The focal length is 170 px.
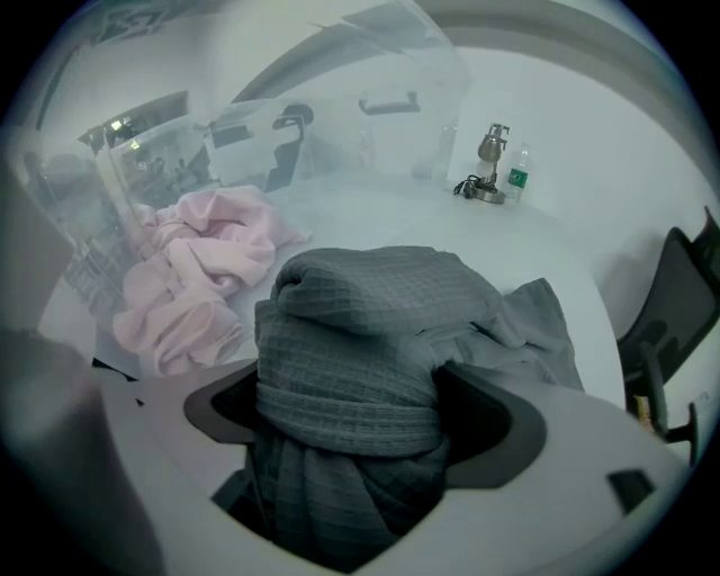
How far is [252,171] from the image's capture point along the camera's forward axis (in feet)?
1.164

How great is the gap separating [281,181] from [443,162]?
658 mm

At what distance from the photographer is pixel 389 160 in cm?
59.8

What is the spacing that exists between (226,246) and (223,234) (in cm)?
5.0

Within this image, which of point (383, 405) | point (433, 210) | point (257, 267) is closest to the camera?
point (383, 405)

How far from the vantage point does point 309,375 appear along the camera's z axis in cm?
6.2

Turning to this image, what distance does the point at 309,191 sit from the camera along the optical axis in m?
0.524

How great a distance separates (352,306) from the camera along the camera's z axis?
0.230 feet

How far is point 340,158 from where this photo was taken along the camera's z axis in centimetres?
64.1

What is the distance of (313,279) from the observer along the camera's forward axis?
0.075 metres

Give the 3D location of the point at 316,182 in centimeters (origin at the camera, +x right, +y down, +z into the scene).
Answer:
(-15.8, -40.4, 60.9)

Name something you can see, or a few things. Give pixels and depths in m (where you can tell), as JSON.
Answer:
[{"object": "pink garment", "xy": [192, 280]}, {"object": "grey cloth", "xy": [361, 326], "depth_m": 0.069}]

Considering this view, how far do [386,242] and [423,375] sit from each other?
23.9cm

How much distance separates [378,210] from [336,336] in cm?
36.5

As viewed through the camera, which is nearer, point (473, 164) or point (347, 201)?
point (347, 201)

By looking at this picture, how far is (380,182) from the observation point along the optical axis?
55.4 centimetres

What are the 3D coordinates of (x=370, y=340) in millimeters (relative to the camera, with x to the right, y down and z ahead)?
(6, 24, 70)

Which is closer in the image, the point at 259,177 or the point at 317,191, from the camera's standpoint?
the point at 259,177
